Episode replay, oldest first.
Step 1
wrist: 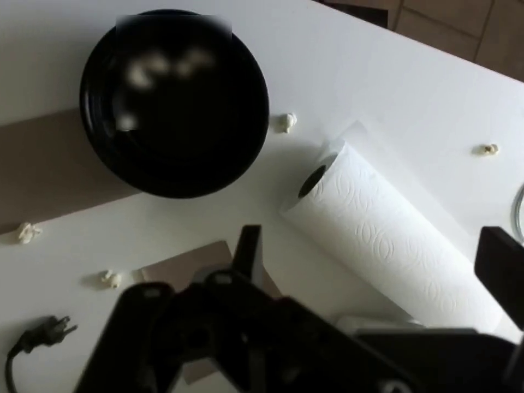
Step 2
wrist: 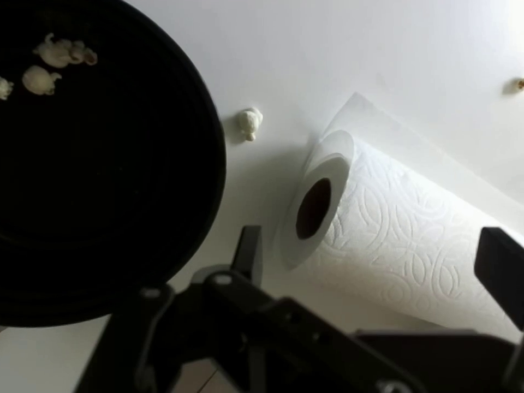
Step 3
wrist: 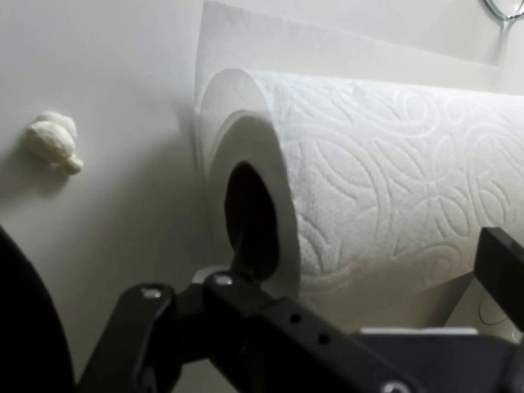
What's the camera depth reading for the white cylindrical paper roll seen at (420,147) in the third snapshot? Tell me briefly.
Somewhere near 157 millimeters.
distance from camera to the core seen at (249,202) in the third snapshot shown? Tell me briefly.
Approximately 166 millimeters.
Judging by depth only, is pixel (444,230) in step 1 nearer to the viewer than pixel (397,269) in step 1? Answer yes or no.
No
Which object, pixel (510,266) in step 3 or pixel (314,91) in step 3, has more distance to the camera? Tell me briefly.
Pixel (314,91) in step 3, it's more distant.
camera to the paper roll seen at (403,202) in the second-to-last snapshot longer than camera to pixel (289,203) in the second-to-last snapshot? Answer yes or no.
No
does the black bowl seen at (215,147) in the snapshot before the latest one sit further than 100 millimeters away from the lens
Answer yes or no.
Yes
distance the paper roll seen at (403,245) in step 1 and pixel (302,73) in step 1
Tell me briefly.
That's roughly 231 millimeters.
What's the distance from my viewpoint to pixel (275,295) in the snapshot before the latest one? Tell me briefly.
About 337 millimeters.
